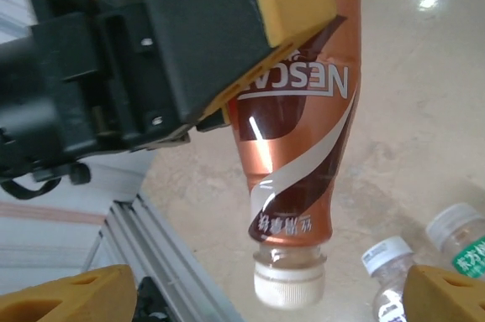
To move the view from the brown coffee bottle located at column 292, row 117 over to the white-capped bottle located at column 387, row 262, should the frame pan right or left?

right

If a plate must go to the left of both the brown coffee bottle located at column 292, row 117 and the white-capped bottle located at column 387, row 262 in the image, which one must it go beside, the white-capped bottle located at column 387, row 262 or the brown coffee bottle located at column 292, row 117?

the brown coffee bottle

